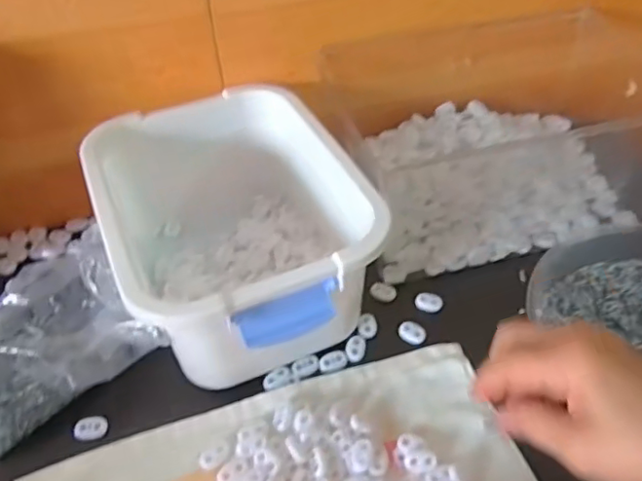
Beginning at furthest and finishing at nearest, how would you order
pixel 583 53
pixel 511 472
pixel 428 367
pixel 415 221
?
1. pixel 583 53
2. pixel 415 221
3. pixel 428 367
4. pixel 511 472

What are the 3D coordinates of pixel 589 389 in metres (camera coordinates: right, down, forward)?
(0.130, 0.072, 0.281)

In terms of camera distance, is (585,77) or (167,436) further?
(585,77)

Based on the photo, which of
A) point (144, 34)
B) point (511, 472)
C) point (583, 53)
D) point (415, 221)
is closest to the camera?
point (511, 472)

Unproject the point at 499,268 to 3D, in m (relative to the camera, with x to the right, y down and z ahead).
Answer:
(0.166, 0.026, 0.543)

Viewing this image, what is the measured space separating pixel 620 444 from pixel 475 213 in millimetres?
316

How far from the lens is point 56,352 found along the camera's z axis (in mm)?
448

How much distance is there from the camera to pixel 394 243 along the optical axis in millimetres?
547

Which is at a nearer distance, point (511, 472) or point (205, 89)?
point (511, 472)

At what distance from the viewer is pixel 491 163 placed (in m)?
0.577

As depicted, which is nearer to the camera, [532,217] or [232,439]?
[232,439]

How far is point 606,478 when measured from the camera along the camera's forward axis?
28.3 centimetres

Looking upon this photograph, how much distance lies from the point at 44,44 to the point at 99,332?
0.256 metres

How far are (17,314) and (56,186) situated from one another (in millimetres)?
167

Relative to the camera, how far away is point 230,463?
40.8 cm

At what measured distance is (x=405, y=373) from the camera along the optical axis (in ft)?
1.498

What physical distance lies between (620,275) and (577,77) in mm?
256

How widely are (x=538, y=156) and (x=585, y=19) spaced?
0.157 meters

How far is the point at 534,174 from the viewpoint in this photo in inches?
23.10

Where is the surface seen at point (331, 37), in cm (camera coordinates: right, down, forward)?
(1.0, -19.3, 55.9)

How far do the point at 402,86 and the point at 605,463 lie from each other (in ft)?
1.438

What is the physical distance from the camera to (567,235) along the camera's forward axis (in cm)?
56.2

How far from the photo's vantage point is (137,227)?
0.574 m
